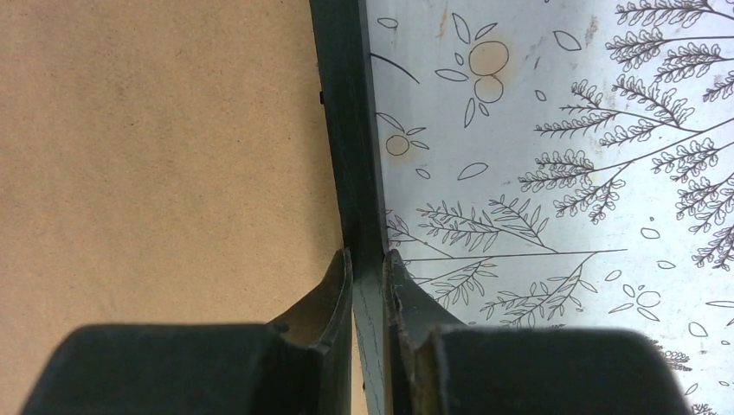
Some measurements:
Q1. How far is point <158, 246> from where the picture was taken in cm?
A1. 17.1

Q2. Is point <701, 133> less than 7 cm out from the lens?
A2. no

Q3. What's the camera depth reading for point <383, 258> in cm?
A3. 14.6

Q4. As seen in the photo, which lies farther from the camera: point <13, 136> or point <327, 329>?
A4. point <13, 136>

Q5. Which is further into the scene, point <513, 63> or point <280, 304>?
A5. point <280, 304>

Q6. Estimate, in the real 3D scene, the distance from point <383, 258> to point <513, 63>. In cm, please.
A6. 8.2

